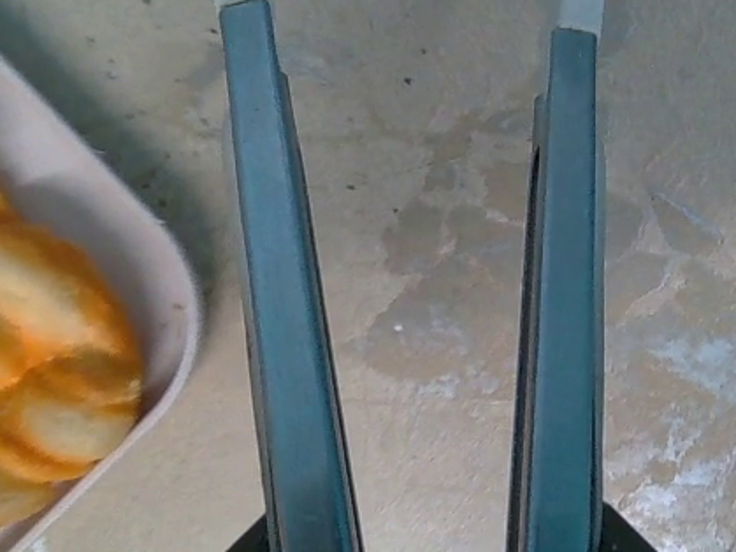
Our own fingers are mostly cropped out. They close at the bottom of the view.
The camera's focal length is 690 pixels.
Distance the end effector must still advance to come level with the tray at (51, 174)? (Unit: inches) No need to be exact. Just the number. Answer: 4
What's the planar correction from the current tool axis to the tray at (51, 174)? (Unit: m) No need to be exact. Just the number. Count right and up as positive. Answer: -0.10, 0.02
